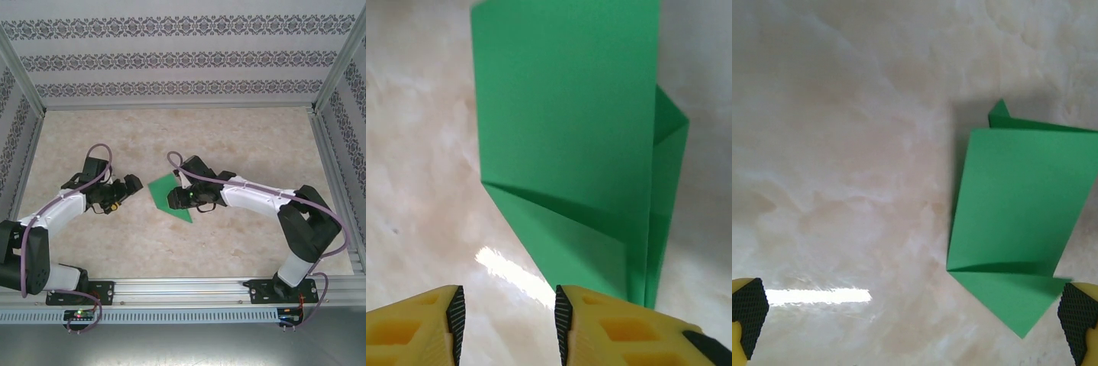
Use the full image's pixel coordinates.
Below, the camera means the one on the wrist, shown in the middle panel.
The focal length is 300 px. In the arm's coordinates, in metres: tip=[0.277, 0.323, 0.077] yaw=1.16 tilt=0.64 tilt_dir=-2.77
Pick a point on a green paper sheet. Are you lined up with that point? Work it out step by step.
Green paper sheet: at (569, 129)
Where the gripper would land, going straight down: (570, 254)
Error right in the image ≈ 0.001 m
Error up in the image ≈ 0.061 m
Image right, in the arm's axes = (cos(yaw), sin(yaw)) = (cos(1.16), sin(1.16)) = (0.399, 0.917)
Image up, in the arm's axes = (-sin(yaw), cos(yaw)) = (-0.917, 0.399)
Move = error right × image right + error up × image up = 0.001 × (0.399, 0.917) + 0.061 × (-0.917, 0.399) = (-0.056, 0.025) m
Goal = tip + move = (0.277, 0.323) + (-0.056, 0.025) = (0.221, 0.348) m
Distance to move = √((-0.056)² + 0.025²) = 0.061 m
Lined up (within 0.02 m)? 0.061 ≥ 0.02, so no
